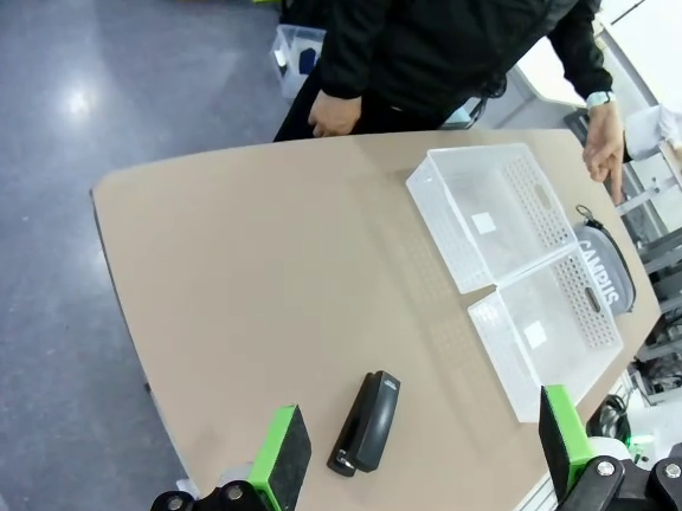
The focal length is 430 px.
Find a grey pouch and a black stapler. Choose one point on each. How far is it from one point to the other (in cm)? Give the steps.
Grey pouch: at (600, 251), depth ≈ 81.0 cm
Black stapler: at (359, 448), depth ≈ 40.0 cm
Gap in the image plane ≈ 53.1 cm
Depth gap = 81.0 − 40.0 = 41.0 cm
Straight-line distance = √(gap in the image plane² + depth gap²) = √(53.1² + 41.0²) = 67.1 cm
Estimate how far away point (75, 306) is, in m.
1.061
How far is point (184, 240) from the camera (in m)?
0.429
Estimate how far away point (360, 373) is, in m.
0.492
